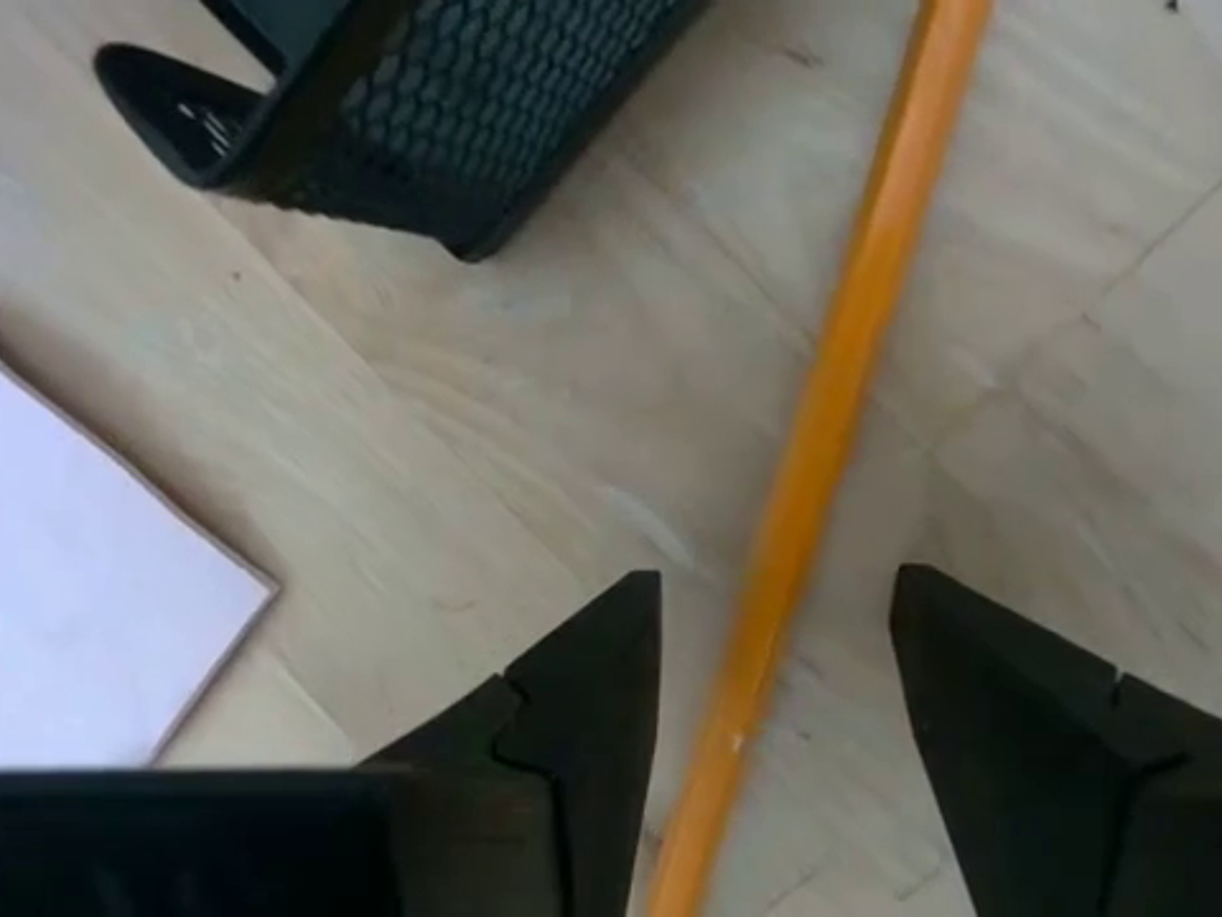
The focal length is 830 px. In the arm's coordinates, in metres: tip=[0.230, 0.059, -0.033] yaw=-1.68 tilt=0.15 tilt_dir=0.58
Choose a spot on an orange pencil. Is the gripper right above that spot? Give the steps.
Orange pencil: pixel (815, 441)
Going straight down, the gripper lands at: (778, 584)
Gap right in the image ≈ 0.005 m
Gap up in the image ≈ 0.020 m
Image right, in the arm's axes = (cos(yaw), sin(yaw)) = (cos(-1.68), sin(-1.68)) = (-0.109, -0.994)
Image up, in the arm's axes = (-sin(yaw), cos(yaw)) = (0.994, -0.109)
Move = gap right × image right + gap up × image up = 0.005 × (-0.109, -0.994) + 0.020 × (0.994, -0.109) = (0.019, -0.007) m
New position = tip + move = (0.230, 0.059) + (0.019, -0.007) = (0.249, 0.052) m
Distance to move = √(0.019² + (-0.007)²) = 0.02025 m
Lined up (within 0.02 m)? 0.02025 ≥ 0.02, so no
